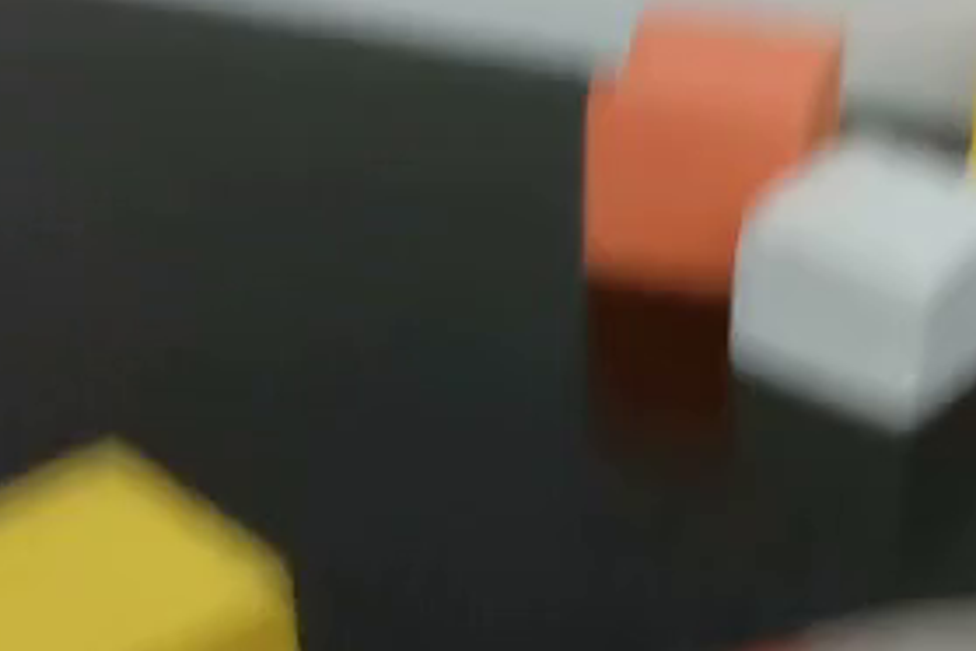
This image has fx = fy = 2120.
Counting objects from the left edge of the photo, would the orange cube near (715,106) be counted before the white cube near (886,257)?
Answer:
Yes.
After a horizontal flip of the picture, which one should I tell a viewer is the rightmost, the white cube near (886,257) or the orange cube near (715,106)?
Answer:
The orange cube.
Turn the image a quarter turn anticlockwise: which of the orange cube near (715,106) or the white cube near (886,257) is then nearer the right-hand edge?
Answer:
The white cube.
